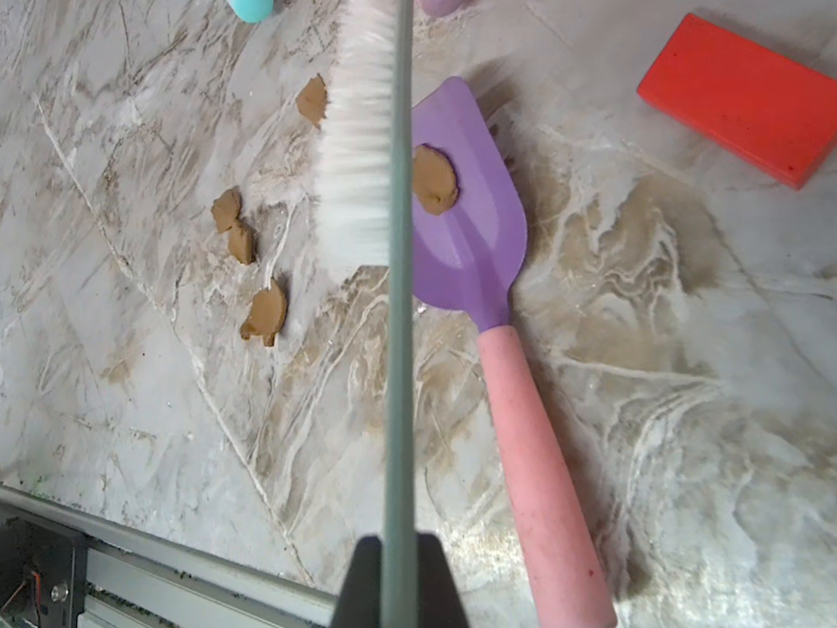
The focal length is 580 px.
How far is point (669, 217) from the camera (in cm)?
21.2
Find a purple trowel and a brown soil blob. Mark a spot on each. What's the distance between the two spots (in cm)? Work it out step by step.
Purple trowel: at (465, 244), depth ≈ 25.4 cm
Brown soil blob: at (431, 168), depth ≈ 25.9 cm
Difference in the image plane ≈ 3.5 cm
Depth difference = 25.9 - 25.4 = 0.5 cm
Distance = √(difference in the image plane² + depth difference²) = √(3.5² + 0.5²) = 3.5 cm
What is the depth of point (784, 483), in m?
0.182
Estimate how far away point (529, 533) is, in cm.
20.1
